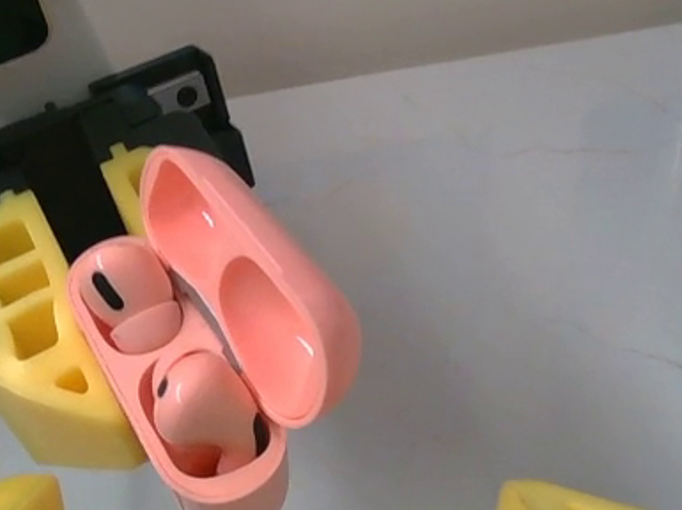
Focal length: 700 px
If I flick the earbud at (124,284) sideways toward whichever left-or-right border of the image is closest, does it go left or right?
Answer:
left
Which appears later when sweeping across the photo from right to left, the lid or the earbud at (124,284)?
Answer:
the earbud
